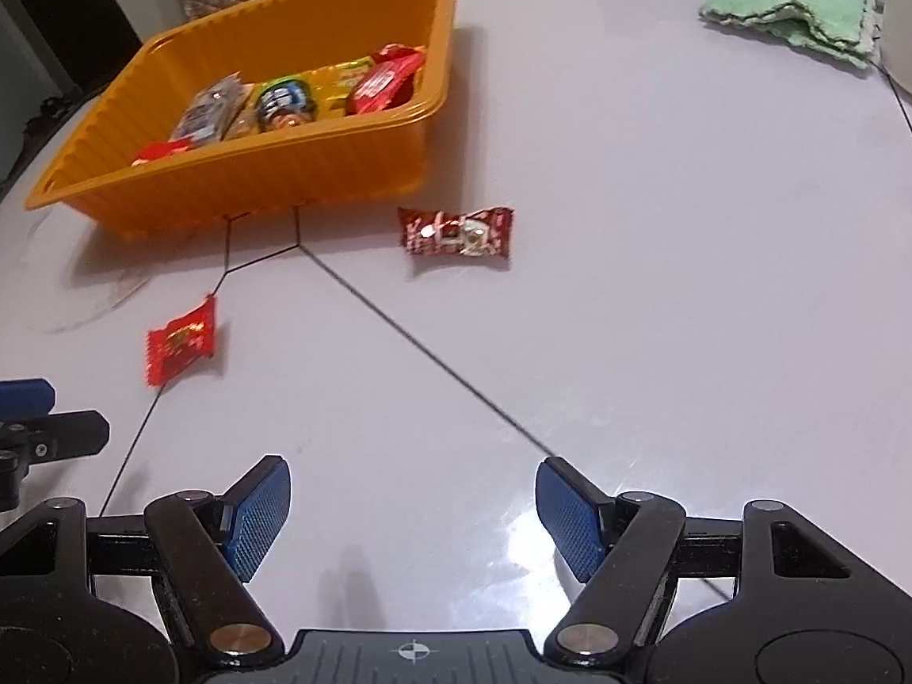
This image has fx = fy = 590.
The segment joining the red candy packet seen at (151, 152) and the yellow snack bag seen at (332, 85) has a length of 0.139m.
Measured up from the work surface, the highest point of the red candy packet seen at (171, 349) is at 0.018m.
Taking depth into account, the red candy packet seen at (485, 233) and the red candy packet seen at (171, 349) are 0.162m apart.
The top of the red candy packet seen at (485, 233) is 0.018m above the work surface.
